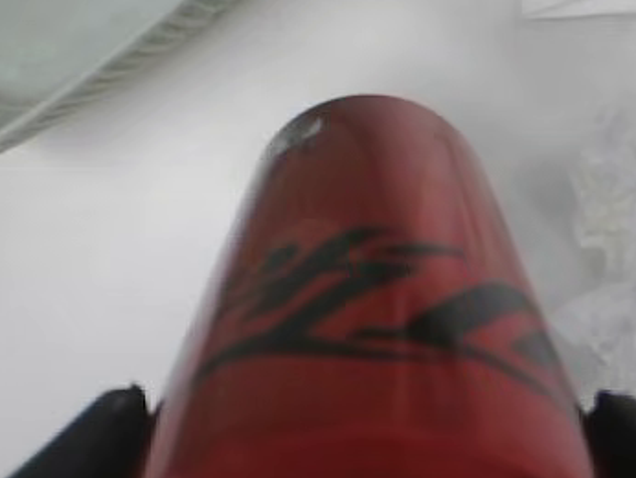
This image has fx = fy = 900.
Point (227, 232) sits 307 millimeters from the camera.
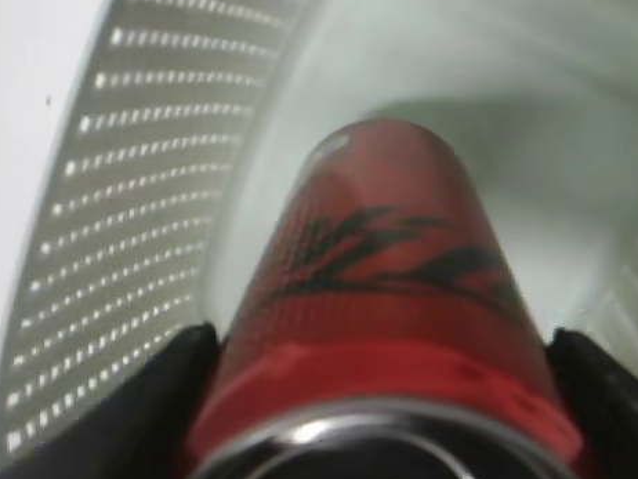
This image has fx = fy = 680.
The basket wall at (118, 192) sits 185 millimeters from the camera.
